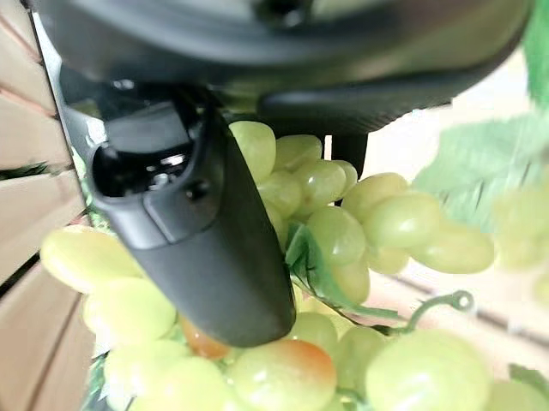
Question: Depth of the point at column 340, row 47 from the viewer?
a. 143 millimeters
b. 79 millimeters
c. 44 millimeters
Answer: c.

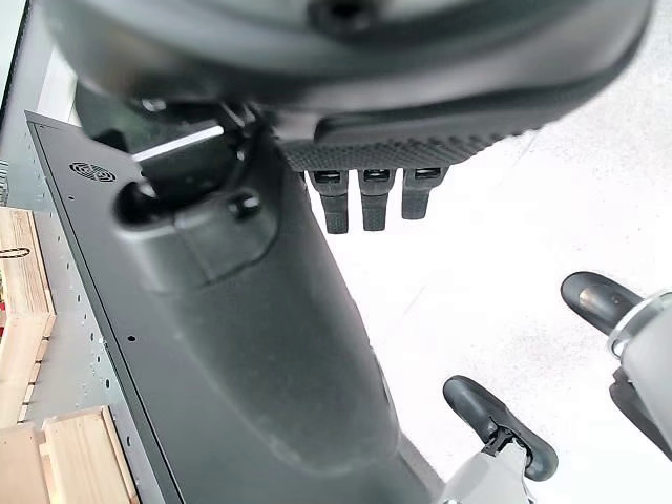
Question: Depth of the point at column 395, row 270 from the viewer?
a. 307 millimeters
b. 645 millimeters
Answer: b.

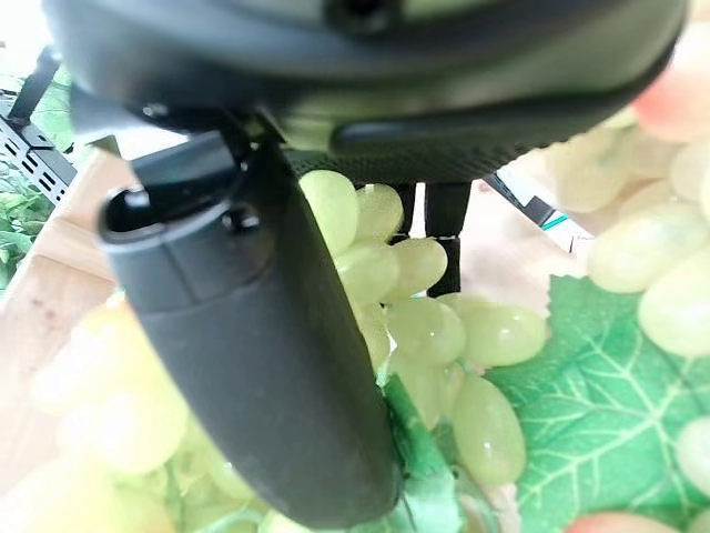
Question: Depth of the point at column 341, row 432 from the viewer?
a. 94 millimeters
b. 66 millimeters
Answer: b.

